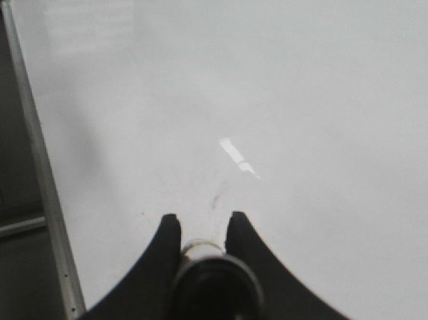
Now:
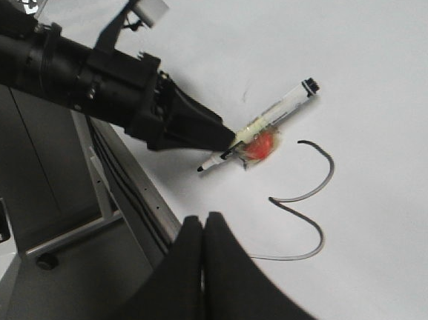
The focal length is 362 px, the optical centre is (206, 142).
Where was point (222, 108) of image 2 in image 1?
[184, 205]
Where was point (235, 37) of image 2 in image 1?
[220, 115]
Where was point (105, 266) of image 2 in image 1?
[40, 270]
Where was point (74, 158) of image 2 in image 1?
[28, 151]
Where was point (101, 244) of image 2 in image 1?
[41, 245]
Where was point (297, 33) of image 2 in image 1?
[297, 143]
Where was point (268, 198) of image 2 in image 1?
out of view
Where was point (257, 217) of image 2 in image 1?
out of view
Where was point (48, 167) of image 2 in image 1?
out of view
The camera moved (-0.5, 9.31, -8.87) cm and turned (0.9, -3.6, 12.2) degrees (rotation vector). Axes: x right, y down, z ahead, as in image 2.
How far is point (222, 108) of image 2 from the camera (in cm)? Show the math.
In image 1: (184, 205)
Lens distortion: small
Corrected for the turn = (184, 205) rotated by (-0.9, 3.6, -12.2) degrees = (221, 212)
Parallax in y = 212 - 108 = 104 px
Pixels from centre = 212 - 142 = 70 px
Depth = (focal length × move down - pixels from centre × move ahead) / parallax = (362 × 9.31 - 70 × (-8.87)) / 104 = (3370.22 - (-620.9)) / 104 = 3991.12 / 104 = 38.4 cm
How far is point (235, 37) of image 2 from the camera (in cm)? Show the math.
In image 1: (220, 115)
Lens distortion: small
Corrected for the turn = (220, 115) rotated by (-0.9, 3.6, -12.2) degrees = (237, 116)
Parallax in y = 116 - 37 = 79 px
Pixels from centre = 116 - 142 = -26 px
Depth = (focal length × move down - pixels from centre × move ahead) / parallax = (362 × 9.31 - (-26) × (-8.87)) / 79 = (3370.22 - 230.62) / 79 = 3139.6 / 79 = 39.7 cm
